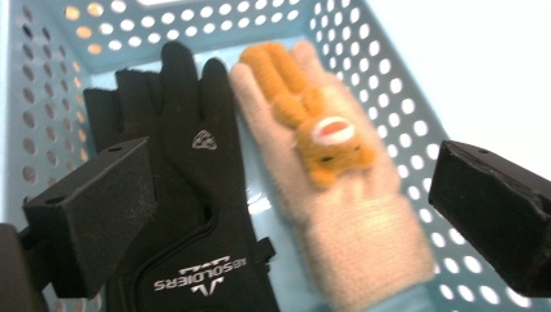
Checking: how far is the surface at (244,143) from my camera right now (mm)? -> 216 millimeters
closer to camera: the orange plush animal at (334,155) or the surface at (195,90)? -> the orange plush animal at (334,155)
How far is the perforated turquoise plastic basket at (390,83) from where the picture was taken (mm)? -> 177 millimeters
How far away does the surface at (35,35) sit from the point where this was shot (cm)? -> 17.1 centimeters
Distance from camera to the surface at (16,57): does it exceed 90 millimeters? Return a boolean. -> true
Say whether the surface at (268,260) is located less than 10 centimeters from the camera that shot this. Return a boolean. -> false
